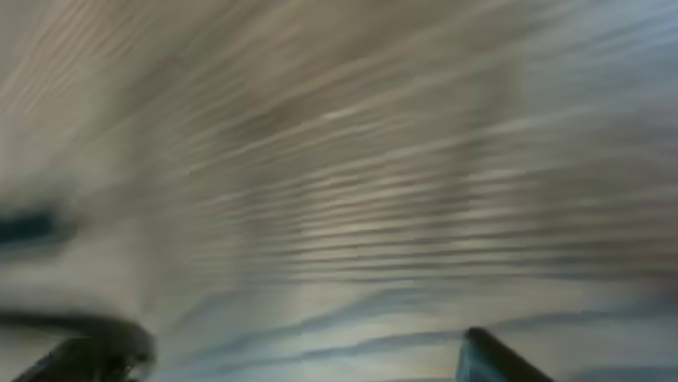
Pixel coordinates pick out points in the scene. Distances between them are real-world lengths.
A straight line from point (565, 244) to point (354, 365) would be 8.5 cm long.
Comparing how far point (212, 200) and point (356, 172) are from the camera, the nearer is point (356, 172).
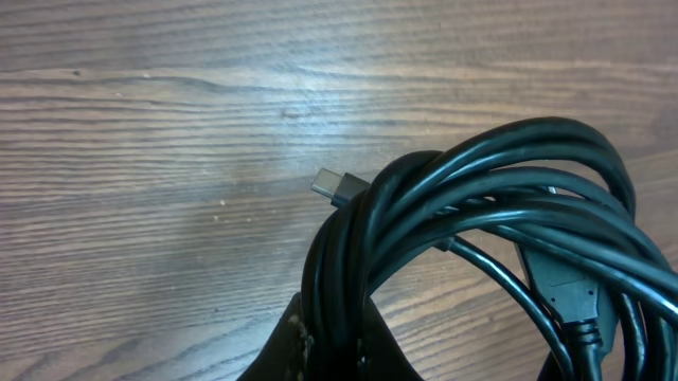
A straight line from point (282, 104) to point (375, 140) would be 6.8 cm long.
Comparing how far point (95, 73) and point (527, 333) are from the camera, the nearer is point (95, 73).
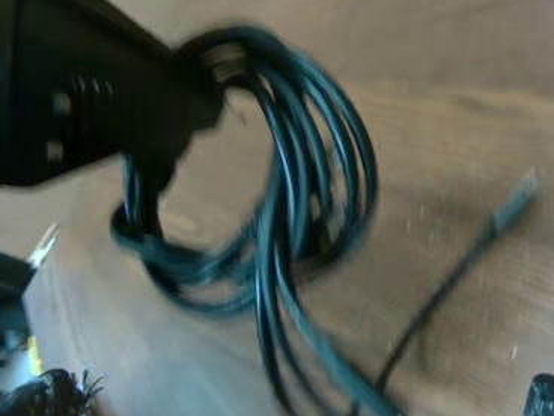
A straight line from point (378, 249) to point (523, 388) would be 11.8 cm long.
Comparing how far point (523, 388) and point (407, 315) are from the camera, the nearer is point (523, 388).
